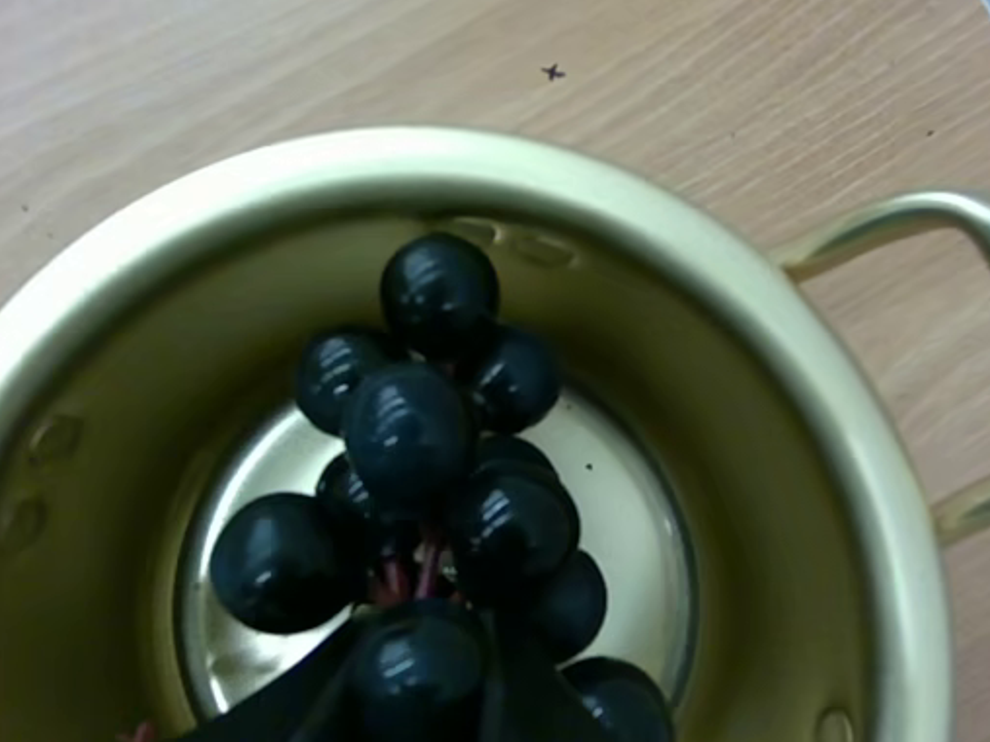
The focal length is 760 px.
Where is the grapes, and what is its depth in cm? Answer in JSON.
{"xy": [431, 485], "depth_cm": 10.5}
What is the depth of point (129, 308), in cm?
11.8
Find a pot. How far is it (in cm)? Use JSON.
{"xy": [14, 600], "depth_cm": 12.7}
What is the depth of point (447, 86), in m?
0.189
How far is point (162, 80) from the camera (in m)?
0.185
